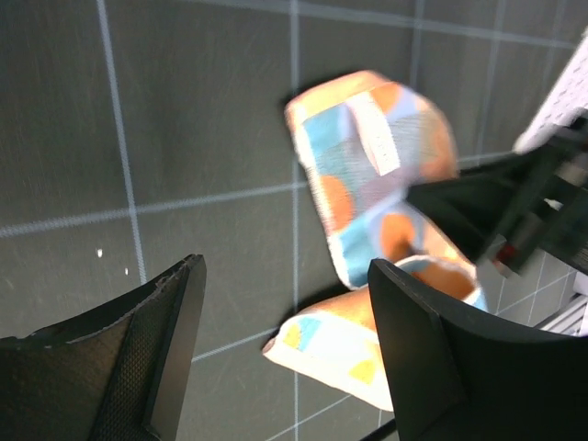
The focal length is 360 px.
Prompt: Would lining up on the white care tag near 374,132 mean heading right? Write 1 for yes and 0 for no.
Response: 1

Prompt: What is the projected distance from the fingertips to the white care tag near 374,132 along the approach direction?
Response: Roughly 11.9 cm.

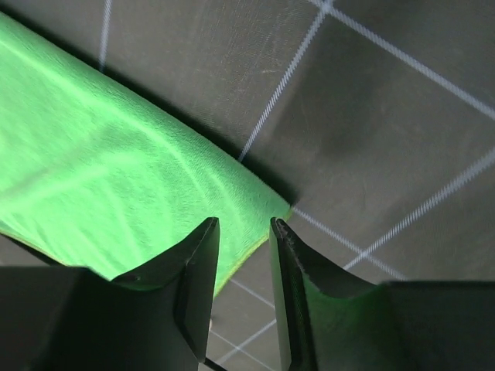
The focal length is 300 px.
Prompt: Would lining up on the green towel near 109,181 mean heading right? Write 1 for yes and 0 for no.
Response: 0

Prompt: What is the projected distance from the fingertips to the green towel along the approach direction?
Response: Roughly 8.1 cm.

